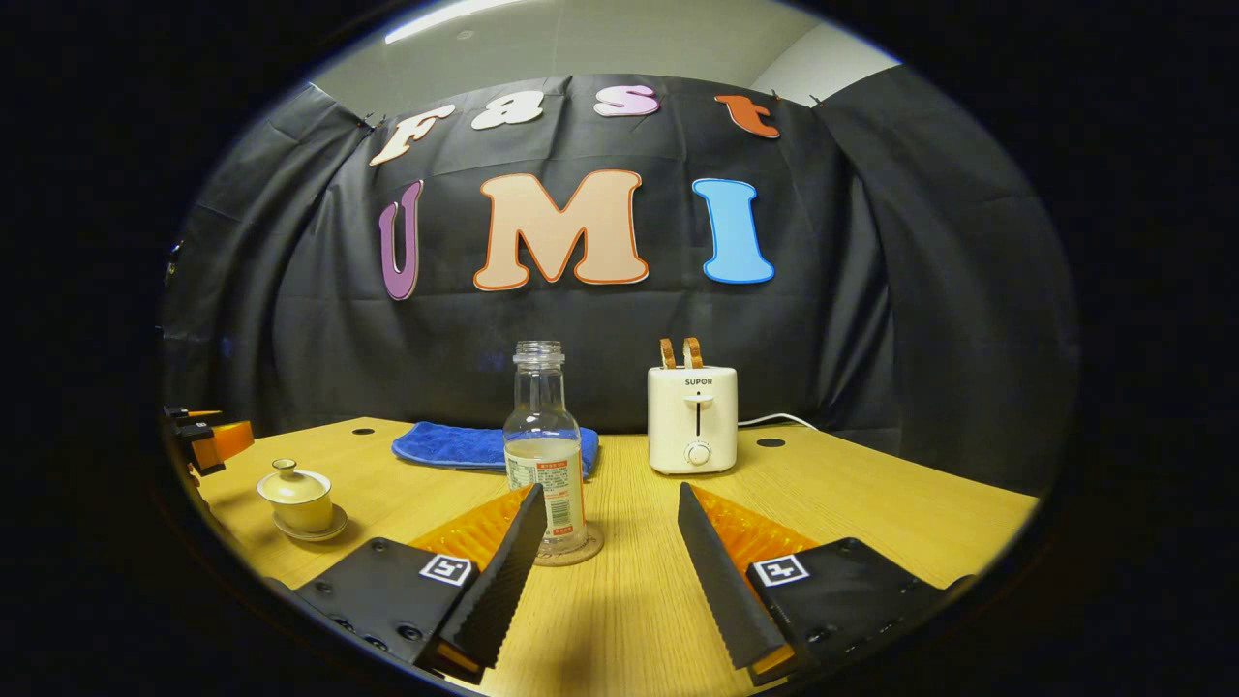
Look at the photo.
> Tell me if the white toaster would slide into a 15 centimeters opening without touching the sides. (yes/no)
Yes
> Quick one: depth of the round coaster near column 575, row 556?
20 centimeters
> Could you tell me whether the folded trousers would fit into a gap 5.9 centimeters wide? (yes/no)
Folded trousers not visible
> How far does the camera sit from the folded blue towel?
42 centimeters
